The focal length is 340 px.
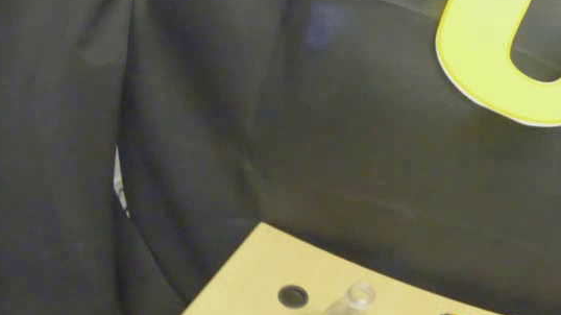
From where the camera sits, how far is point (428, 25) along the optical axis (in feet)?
1.484

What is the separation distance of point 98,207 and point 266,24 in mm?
586

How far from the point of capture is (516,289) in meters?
0.580

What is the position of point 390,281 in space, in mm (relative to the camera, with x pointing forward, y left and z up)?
(667, -235, -315)

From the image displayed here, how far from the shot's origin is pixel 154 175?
0.822m

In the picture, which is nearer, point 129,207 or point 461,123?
point 461,123

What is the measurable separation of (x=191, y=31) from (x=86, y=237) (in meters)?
0.577

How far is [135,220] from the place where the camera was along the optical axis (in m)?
0.969

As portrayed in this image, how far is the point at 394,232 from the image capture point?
646mm

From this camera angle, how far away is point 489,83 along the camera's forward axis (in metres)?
0.446

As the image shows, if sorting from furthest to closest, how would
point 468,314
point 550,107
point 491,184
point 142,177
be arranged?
point 142,177 → point 468,314 → point 491,184 → point 550,107

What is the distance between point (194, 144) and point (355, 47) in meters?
0.414

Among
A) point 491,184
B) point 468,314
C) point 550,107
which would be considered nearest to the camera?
point 550,107

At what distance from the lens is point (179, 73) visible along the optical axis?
25.68 inches

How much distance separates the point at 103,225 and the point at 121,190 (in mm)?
165

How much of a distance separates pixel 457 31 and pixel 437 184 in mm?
314

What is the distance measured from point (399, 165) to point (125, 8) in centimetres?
64.8

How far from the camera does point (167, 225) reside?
35.84 inches

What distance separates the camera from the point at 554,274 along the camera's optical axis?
523 mm

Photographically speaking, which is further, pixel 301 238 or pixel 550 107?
pixel 301 238

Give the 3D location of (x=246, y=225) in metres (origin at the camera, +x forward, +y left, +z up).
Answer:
(0.806, 0.088, -0.188)

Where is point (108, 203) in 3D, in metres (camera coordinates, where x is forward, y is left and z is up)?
(0.737, 0.429, -0.117)

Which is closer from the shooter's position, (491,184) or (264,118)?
(491,184)
